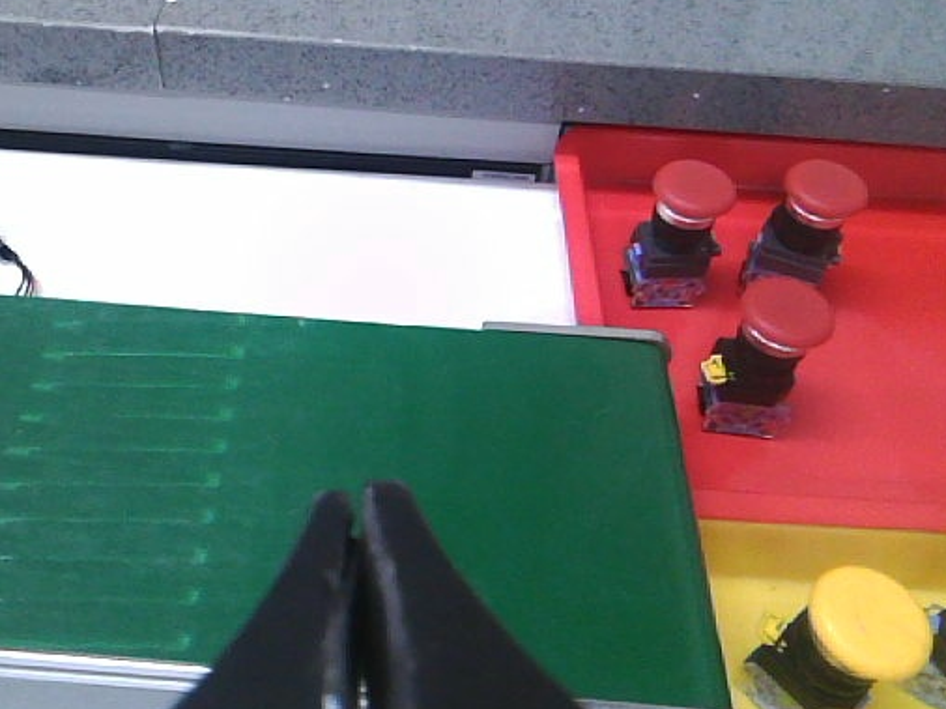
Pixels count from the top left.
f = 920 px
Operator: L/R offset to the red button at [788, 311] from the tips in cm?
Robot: Right 17.8 cm.
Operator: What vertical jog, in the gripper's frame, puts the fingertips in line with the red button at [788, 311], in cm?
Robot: Down 6.7 cm.
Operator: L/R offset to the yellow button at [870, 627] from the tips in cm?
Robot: Right 16.4 cm.
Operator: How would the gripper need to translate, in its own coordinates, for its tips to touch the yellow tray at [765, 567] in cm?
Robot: Right 16.8 cm / down 16.6 cm / forward 22.8 cm.
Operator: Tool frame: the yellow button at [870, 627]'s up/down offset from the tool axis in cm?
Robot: Down 13.2 cm.
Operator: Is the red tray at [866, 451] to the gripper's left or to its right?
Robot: Right.
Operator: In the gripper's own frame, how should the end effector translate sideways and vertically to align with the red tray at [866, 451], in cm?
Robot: Right 23.5 cm / down 14.4 cm.
